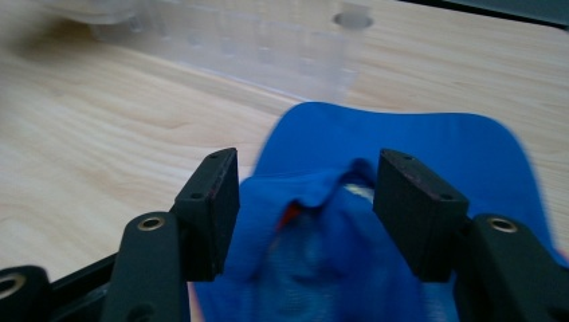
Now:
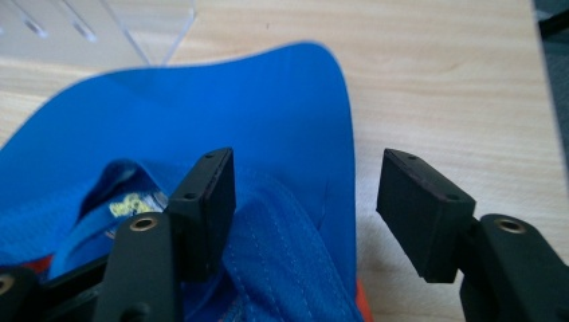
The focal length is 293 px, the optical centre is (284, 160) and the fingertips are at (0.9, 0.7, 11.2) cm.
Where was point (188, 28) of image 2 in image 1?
[352, 83]
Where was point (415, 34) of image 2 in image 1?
[522, 124]
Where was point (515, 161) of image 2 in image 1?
out of view
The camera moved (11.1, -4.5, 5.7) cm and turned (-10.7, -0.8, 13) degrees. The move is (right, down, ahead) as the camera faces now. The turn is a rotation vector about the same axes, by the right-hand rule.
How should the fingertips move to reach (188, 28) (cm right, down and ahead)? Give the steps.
Same point in image 1: (352, 83)
Lens distortion: small
Corrected for the turn = (352, 83) rotated by (10.7, 0.8, -13) degrees = (335, 5)
Disparity in x = 335 - 188 = 147 px
Pixels from centre = 335 - 284 = 51 px
Depth = (focal length · move right - pixels from centre · move ahead) / disparity = (293 · 11.1 - 51 · 5.7) / 147 = (3252.3 - 290.7) / 147 = 2961.6 / 147 = 20.1 cm
Right of the camera = (x - centre x) · depth / focal length = (188 - 284) · 20.1 / 293 = -6.6 cm
Down from the camera = (y - centre y) · depth / focal length = (28 - 160) · 20.1 / 293 = -9.1 cm
From the fingertips = (right, down, depth) - fingertips = (-6.6, -9.1, 20.1) - (0.9, 0.7, 11.2) = (-7.5, -9.8, 8.9) cm
If I closed now, would that point be between the fingertips? no
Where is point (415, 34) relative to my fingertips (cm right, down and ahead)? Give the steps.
Same point in image 1: (522, 124)
Lens distortion: small
Corrected for the turn = (522, 124) rotated by (10.7, 0.8, -13) degrees = (522, 8)
Disparity in x = 522 - 415 = 107 px
Pixels from centre = 522 - 284 = 238 px
Depth = (focal length · move right - pixels from centre · move ahead) / disparity = (293 · 11.1 - 238 · 5.7) / 107 = (3252.3 - 1356.6) / 107 = 1895.7 / 107 = 17.7 cm
Right of the camera = (x - centre x) · depth / focal length = (415 - 284) · 17.7 / 293 = 7.9 cm
Down from the camera = (y - centre y) · depth / focal length = (34 - 160) · 17.7 / 293 = -7.6 cm
From the fingertips = (right, down, depth) - fingertips = (7.9, -7.6, 17.7) - (0.9, 0.7, 11.2) = (7.0, -8.3, 6.5) cm
If I closed now, would that point be between the fingertips? no
